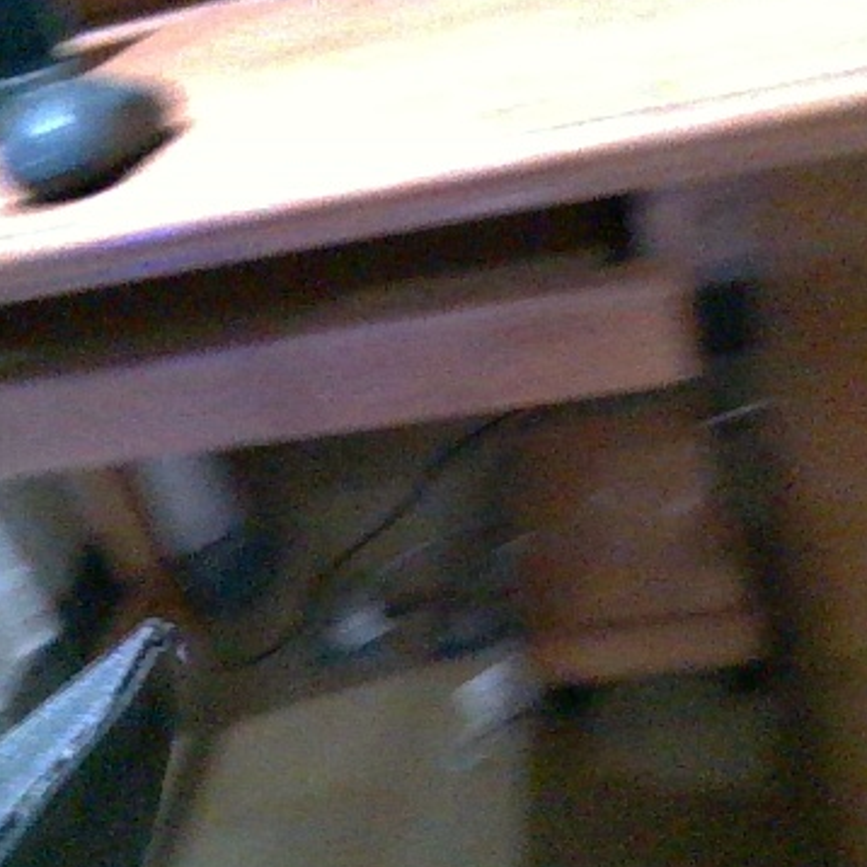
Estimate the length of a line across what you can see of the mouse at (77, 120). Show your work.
True size ≈ 5.0 cm
Edges: (68, 80), (95, 191)
Size in the image = √((95 - 68)² + (191 - 80)²) = 114 px
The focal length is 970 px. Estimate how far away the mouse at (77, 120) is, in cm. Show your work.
Depth = focal length · true size / size in the image = 970 · 5.0 / 114 = 42.5 cm
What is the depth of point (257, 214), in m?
0.350
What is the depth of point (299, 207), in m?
0.346
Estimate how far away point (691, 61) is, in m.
0.365
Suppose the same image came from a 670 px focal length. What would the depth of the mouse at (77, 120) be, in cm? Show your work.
Depth = focal length · true size / size in the image = 670 · 5.0 / 114 = 29.4 cm
